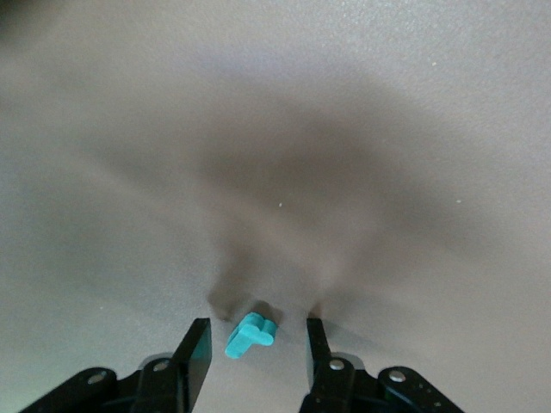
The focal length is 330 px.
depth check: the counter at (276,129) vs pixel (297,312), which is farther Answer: pixel (297,312)
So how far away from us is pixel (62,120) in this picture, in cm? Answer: 12.6 centimetres
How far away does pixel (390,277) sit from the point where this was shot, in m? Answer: 0.138 metres
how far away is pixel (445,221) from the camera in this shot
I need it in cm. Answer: 12.5 centimetres
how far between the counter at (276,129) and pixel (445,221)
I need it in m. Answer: 0.072 metres
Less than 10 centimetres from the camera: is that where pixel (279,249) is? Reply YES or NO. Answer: NO
